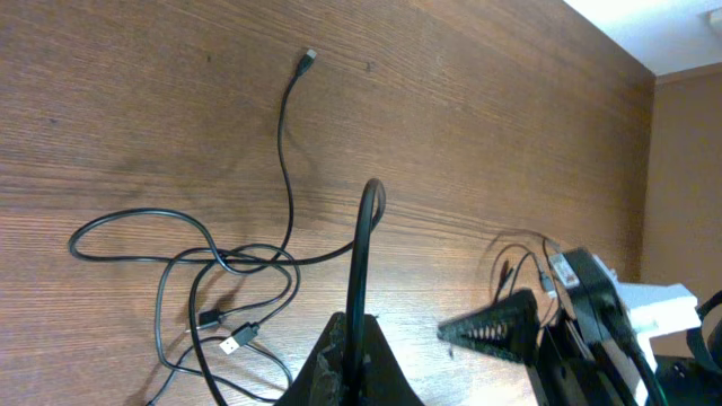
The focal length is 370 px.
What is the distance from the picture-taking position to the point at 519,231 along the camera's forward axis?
0.569 m

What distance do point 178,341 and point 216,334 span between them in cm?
3.0

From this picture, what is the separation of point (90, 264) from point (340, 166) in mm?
230

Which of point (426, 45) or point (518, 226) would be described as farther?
point (518, 226)

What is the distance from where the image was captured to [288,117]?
0.352 meters

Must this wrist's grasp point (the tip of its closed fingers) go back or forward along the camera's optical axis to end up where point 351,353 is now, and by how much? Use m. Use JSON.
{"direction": "back", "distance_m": 0.024}

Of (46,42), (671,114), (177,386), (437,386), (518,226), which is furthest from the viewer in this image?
(671,114)

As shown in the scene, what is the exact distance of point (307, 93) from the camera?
14.29 inches

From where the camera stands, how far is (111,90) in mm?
273

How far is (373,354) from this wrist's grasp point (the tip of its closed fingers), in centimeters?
2.5

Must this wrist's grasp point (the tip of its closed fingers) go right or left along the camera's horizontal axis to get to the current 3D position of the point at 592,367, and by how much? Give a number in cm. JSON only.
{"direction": "right", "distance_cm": 14.1}

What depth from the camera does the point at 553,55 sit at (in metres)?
0.609

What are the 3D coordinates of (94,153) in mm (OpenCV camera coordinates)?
(-199, -37, 269)

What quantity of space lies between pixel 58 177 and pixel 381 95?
303 millimetres

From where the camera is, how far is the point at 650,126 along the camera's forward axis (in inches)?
33.26

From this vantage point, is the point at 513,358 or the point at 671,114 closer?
the point at 513,358

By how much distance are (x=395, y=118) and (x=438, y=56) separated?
0.110 m

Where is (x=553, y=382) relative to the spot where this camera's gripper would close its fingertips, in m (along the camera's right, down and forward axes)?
(0.139, 0.095, 0.166)

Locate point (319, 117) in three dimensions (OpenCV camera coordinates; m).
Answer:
(-0.043, -0.087, 0.371)

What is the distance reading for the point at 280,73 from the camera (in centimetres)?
34.7

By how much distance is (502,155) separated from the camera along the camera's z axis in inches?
21.23

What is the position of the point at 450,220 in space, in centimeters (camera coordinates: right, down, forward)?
(11.6, 2.2, 48.2)

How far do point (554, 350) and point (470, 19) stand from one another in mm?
422

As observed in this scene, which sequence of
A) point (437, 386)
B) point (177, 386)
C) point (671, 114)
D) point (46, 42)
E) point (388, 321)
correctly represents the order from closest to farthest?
point (46, 42), point (177, 386), point (388, 321), point (437, 386), point (671, 114)

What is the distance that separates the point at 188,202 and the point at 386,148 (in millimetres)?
216

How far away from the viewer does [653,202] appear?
2.726 ft
